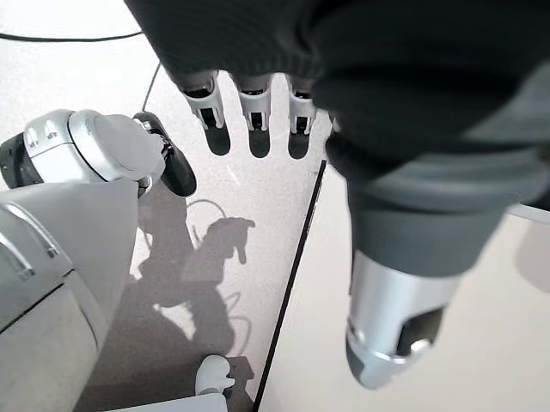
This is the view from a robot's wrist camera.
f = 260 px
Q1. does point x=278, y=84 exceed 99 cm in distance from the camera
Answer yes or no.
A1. No.

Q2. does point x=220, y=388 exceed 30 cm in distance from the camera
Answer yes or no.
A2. Yes.

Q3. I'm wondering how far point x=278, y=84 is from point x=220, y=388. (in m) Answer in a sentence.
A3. Point x=220, y=388 and point x=278, y=84 sit about 0.775 m from each other.

